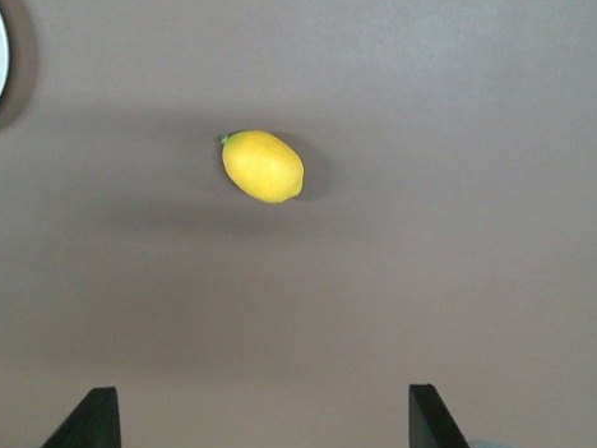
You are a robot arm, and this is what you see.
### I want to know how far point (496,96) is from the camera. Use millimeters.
Roughly 500 millimeters from the viewpoint.

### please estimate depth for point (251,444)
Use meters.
It's roughly 0.650 meters from the lens.

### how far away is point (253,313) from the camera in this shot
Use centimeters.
It's roughly 59.2 centimeters from the lens.

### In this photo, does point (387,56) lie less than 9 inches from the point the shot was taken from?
No

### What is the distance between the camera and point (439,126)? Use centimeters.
It's roughly 51.3 centimeters from the lens.

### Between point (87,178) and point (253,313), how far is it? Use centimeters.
Close to 24.6 centimeters.

